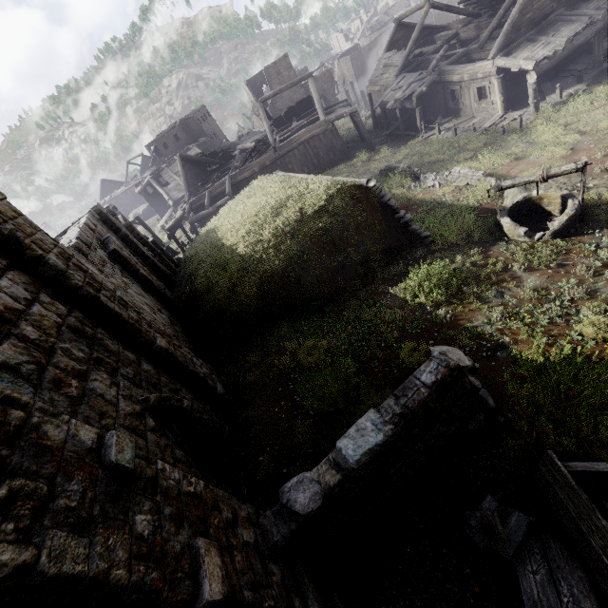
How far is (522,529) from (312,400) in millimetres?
4273

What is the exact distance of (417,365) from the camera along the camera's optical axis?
721 cm

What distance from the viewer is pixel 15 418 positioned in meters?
2.23

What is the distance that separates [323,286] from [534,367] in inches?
235

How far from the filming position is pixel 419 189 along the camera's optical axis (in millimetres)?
15273

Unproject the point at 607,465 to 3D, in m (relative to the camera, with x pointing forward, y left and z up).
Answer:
(4.46, -4.45, -2.36)

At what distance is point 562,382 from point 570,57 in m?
25.4

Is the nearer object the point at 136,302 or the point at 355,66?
the point at 136,302

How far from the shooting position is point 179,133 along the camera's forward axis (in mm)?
46562

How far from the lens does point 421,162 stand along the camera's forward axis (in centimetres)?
1888

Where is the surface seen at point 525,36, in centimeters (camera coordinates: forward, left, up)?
(1777, -1296, 1563)

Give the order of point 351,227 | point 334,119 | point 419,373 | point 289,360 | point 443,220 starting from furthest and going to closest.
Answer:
point 334,119 → point 443,220 → point 351,227 → point 289,360 → point 419,373

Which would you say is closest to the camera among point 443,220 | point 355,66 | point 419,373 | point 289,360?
point 419,373

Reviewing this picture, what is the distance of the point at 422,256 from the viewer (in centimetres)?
1065

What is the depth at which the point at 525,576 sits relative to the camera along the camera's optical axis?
12.7 feet

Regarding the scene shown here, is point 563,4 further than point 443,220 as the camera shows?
Yes

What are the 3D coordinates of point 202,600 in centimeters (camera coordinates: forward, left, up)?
(243, 81, -237)

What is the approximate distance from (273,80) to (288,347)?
4680 cm

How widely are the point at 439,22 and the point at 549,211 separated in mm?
69203

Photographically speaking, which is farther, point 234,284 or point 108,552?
point 234,284

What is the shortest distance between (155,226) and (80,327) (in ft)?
147

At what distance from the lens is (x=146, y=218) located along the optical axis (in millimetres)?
54312

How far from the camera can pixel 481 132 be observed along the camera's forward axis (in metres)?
18.9
